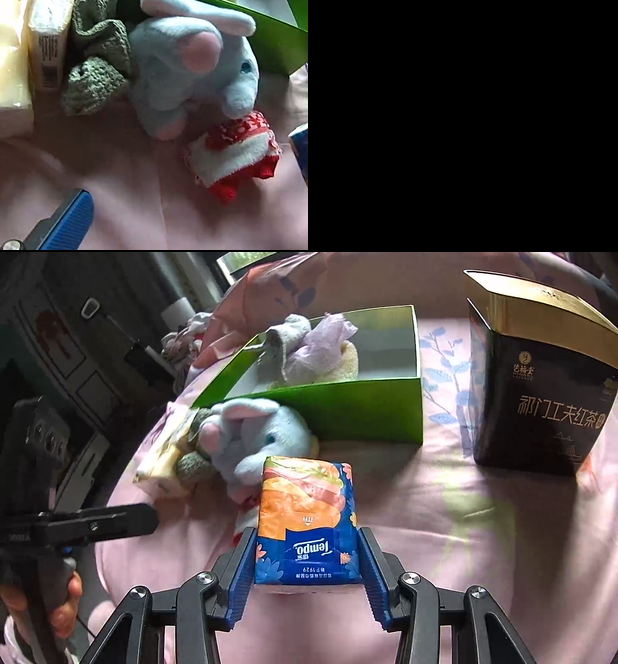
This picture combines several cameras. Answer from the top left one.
Measured from the camera, the red-and-white sock at (235, 157) is 173mm away.
The distance between the lens and the point at (42, 96) is 184mm.
In this image, the depth of the point at (273, 115) is roughly 243mm.
The point at (116, 120) has a depth from the camera of 193mm.
The point at (305, 200) is at a depth of 213mm.
